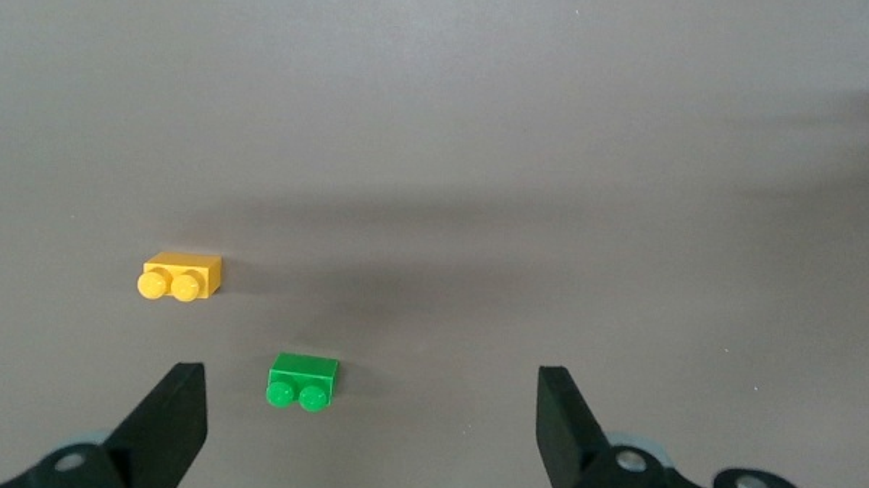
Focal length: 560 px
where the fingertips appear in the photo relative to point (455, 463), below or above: above
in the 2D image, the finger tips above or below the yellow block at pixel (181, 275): below
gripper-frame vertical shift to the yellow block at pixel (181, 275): 7.3 centimetres down
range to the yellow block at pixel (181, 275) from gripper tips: 41.7 centimetres
